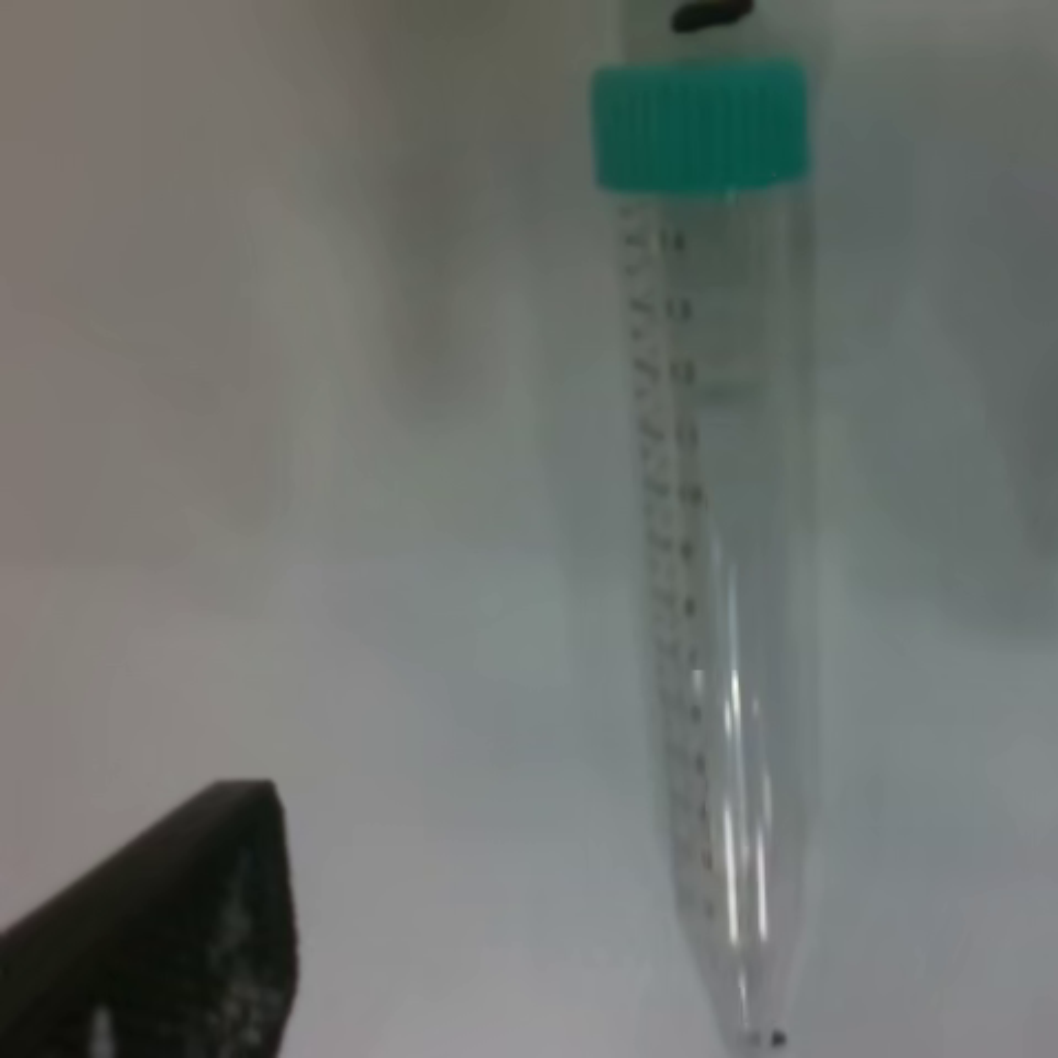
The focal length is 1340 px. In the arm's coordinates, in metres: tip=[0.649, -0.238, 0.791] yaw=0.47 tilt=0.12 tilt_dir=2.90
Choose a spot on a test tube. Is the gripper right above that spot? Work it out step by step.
Test tube: pixel (710, 574)
Spot straight below the gripper: (755, 636)
Offset right in the image ≈ -0.006 m
Offset up in the image ≈ 0.008 m
Image right, in the arm's axes = (cos(yaw), sin(yaw)) = (cos(0.47), sin(0.47)) = (0.892, 0.453)
Image up, in the arm's axes = (-sin(yaw), cos(yaw)) = (-0.453, 0.892)
Move = offset right × image right + offset up × image up = -0.006 × (0.892, 0.453) + 0.008 × (-0.453, 0.892) = (-0.009, 0.004) m
Goal = tip + move = (0.649, -0.238) + (-0.009, 0.004) = (0.640, -0.234) m
Distance to move = √((-0.009)² + 0.004²) = 0.010 m
Lined up (within 0.02 m)? 0.010 < 0.02, so yes
